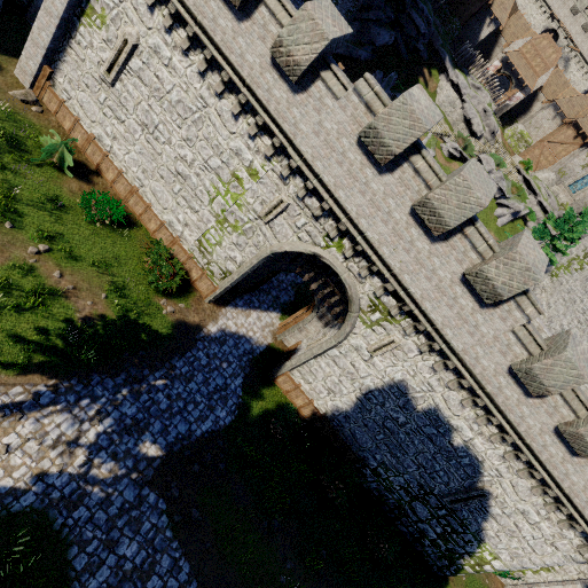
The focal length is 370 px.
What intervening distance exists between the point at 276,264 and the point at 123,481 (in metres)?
11.2

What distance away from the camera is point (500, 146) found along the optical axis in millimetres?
45697

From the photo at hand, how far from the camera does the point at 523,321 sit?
43.1ft

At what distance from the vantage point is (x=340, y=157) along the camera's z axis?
499 inches

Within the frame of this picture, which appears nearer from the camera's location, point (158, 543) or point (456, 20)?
point (158, 543)

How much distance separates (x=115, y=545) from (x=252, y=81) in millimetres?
15055

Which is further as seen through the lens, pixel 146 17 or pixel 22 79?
pixel 22 79

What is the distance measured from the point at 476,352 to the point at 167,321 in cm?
1241

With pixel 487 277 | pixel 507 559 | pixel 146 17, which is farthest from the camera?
pixel 507 559

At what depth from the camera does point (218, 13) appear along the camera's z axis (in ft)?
39.1

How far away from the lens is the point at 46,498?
10.0 m

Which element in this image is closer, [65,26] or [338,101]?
[338,101]

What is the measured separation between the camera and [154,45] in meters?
13.6

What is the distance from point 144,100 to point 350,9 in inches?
1059

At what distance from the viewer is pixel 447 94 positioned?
138ft

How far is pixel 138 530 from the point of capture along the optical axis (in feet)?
36.5

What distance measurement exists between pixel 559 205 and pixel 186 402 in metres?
49.0

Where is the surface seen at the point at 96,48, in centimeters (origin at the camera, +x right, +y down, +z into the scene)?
(-819, -1022, 1437)

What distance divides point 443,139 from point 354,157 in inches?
1316

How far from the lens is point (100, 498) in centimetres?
1092

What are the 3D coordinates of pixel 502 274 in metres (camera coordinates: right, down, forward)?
(6.80, -0.68, 12.16)

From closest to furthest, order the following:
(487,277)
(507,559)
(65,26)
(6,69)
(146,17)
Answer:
(487,277), (146,17), (65,26), (6,69), (507,559)

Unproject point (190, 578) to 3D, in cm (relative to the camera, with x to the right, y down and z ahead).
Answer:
(-305, 831, 1127)
